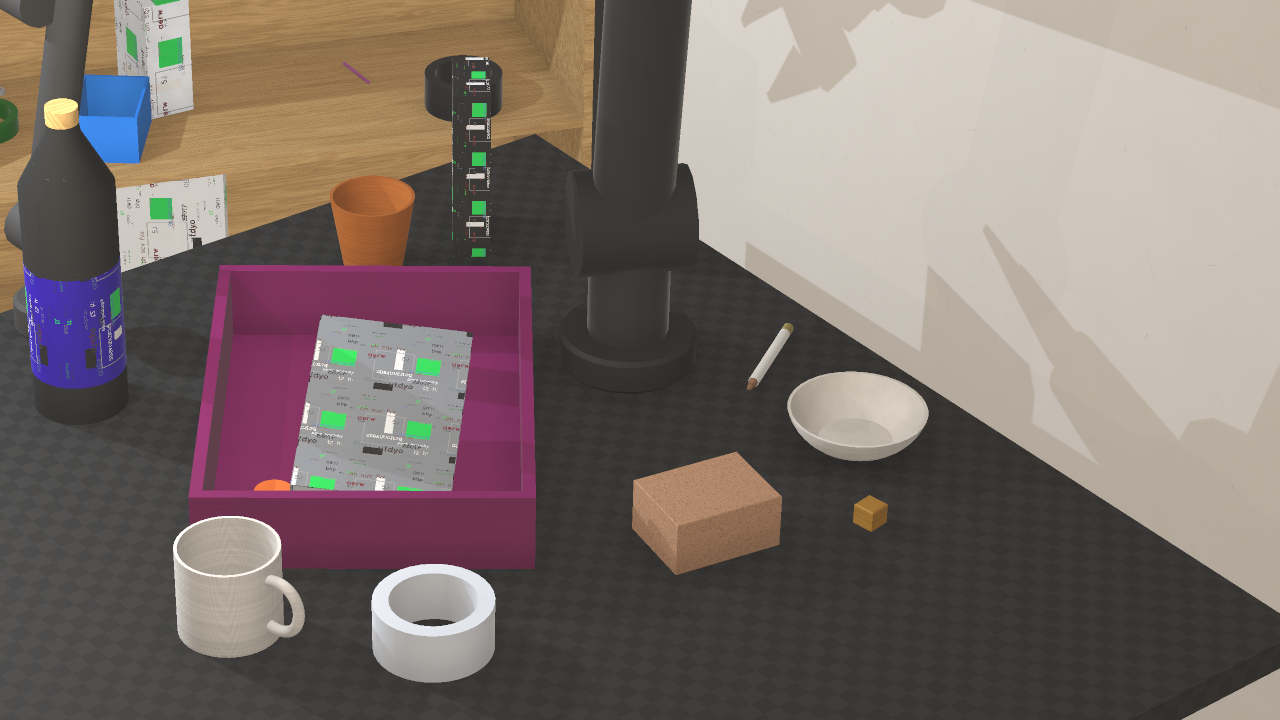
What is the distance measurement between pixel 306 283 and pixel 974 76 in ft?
2.291

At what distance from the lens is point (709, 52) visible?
3671 mm

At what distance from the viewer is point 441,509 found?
113.72 inches

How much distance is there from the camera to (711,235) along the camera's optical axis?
12.393ft

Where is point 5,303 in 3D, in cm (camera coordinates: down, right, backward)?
(-7.8, -87.6, -459.3)

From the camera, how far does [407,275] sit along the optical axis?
321.3 cm

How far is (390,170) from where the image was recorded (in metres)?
4.736

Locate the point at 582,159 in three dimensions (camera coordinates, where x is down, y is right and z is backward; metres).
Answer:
(-0.268, -0.077, -4.455)

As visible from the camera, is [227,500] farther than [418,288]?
No

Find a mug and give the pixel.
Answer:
(232,587)

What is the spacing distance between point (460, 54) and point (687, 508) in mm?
1768

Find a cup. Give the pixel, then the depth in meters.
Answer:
(372,220), 3.296 meters

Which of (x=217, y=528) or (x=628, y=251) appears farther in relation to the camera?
(x=628, y=251)

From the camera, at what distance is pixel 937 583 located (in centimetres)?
292.4

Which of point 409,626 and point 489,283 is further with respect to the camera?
point 489,283

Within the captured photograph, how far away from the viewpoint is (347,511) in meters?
2.886

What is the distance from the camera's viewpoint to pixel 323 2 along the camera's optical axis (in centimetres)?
456.5

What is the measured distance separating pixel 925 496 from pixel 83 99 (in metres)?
1.691

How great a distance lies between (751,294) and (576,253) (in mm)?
270
